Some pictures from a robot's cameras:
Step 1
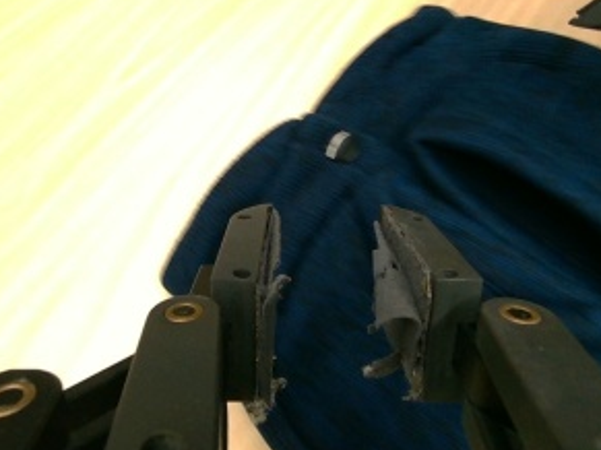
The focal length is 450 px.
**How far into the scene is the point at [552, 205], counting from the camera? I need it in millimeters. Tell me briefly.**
Depth: 165 mm.

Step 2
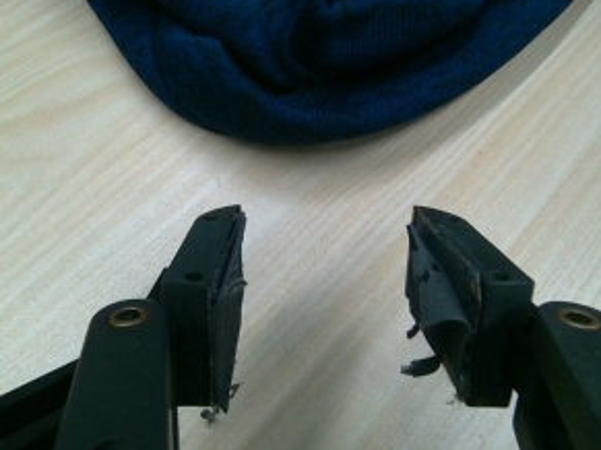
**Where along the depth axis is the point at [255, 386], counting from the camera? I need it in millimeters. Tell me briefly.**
It's 119 mm away.

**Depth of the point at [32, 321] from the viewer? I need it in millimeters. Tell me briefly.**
Roughly 122 mm.

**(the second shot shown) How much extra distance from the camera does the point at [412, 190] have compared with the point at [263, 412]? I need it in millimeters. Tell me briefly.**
Depth difference is 36 mm.

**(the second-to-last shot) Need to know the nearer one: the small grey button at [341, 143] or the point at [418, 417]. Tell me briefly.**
The point at [418, 417] is in front.

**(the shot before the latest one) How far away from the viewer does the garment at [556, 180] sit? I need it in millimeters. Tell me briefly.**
Somewhere near 167 mm.

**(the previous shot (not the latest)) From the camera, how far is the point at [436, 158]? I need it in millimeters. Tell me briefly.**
Roughly 178 mm from the viewpoint.

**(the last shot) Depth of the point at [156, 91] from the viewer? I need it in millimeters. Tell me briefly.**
161 mm.

